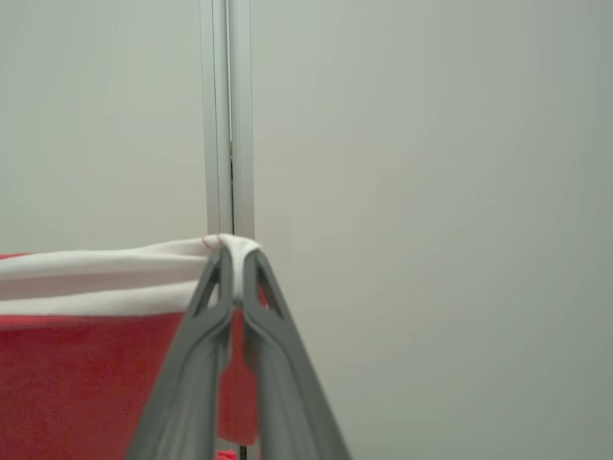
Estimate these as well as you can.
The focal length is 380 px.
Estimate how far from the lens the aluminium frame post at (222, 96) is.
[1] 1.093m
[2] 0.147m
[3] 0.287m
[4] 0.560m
[4]
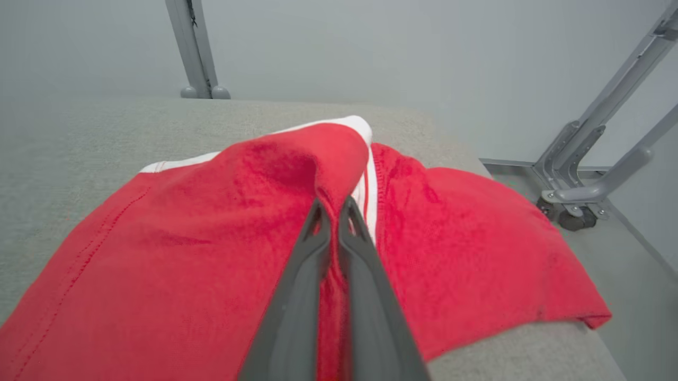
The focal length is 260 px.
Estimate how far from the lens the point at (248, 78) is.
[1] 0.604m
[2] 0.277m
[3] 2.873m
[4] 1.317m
[1]
